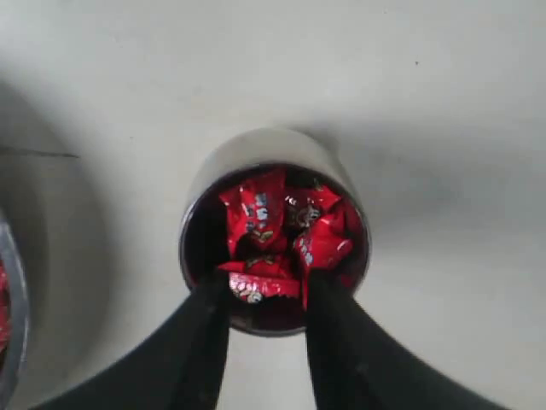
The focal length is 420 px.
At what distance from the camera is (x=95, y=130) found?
0.690ft

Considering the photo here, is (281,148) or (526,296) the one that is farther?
(526,296)

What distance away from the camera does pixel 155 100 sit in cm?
20.6

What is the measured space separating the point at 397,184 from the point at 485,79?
65 mm

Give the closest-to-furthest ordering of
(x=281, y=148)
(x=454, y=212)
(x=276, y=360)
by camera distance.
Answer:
(x=281, y=148)
(x=454, y=212)
(x=276, y=360)

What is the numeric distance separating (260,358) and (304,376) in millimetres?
29

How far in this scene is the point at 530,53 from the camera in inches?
8.02

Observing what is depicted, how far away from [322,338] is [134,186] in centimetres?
15.1

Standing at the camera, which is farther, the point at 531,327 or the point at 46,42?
the point at 531,327

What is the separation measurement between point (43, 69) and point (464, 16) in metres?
0.200

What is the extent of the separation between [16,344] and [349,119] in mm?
193

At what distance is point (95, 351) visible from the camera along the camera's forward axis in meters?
0.245

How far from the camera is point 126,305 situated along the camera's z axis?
0.237 m

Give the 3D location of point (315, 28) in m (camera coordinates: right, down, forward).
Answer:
(0.021, -0.074, 0.198)

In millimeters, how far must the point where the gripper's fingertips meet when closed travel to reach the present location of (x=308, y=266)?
35

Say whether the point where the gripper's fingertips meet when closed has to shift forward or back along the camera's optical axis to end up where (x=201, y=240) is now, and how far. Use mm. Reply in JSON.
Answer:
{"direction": "forward", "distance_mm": 33}

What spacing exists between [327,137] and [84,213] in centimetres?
13.3

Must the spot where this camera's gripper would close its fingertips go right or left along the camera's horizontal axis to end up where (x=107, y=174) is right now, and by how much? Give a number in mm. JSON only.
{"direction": "left", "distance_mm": 83}

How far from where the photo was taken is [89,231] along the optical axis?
0.225m

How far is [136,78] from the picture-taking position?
20.3 cm

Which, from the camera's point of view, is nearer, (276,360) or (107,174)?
(107,174)

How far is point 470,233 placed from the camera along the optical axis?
0.229 meters

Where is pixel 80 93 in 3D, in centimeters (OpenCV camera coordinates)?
(-9.2, -4.5, 20.5)

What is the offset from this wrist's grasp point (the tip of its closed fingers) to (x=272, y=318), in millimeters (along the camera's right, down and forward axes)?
(1, 17, 38)

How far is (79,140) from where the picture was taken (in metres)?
0.212

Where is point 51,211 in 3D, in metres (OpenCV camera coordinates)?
(-0.115, 0.012, 0.222)

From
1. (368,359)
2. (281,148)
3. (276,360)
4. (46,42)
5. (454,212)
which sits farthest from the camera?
(276,360)
